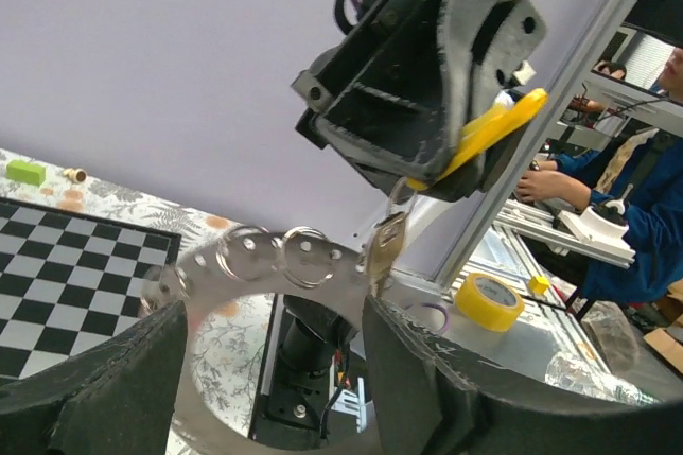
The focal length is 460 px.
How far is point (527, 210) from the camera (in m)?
1.304
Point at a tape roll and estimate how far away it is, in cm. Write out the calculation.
Location: (488, 301)
Opposite edges: (462, 284), (514, 320)
Span in the image = √((514 - 462)² + (320 - 284)²) = 63 px
Physical span ≈ 10.2 cm
Depth = focal length × physical span / span in the image = 460 × 10.2 / 63 = 74.5 cm
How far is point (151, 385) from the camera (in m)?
0.110
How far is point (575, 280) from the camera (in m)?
1.437
